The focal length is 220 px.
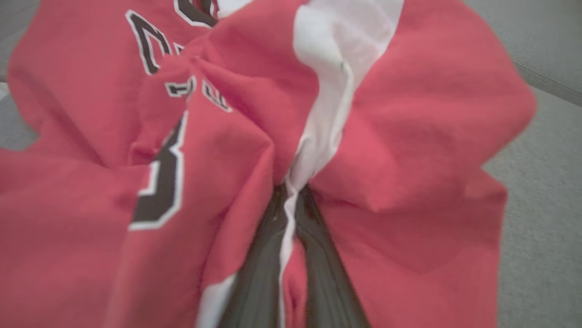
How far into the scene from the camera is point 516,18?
410 millimetres

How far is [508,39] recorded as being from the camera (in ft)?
1.22

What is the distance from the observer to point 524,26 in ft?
1.31

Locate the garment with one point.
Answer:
(409, 113)
